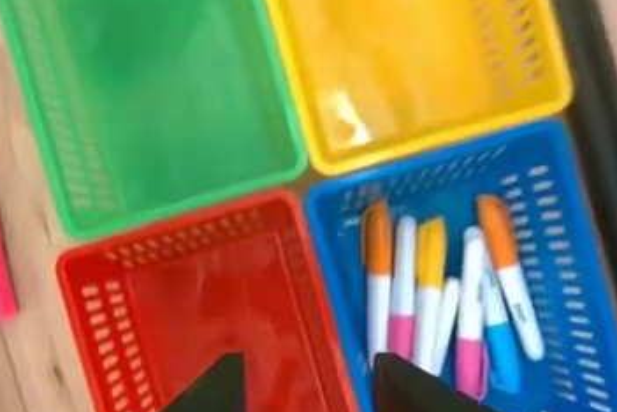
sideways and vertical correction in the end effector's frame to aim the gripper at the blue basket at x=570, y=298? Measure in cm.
right: 13 / down: 5
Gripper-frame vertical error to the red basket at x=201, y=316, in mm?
down: 74
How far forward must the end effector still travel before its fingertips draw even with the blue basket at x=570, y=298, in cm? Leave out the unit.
15
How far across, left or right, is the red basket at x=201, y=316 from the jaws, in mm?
left: 40
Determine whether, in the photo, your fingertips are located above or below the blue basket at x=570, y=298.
below
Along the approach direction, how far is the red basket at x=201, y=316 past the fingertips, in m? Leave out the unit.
0.19
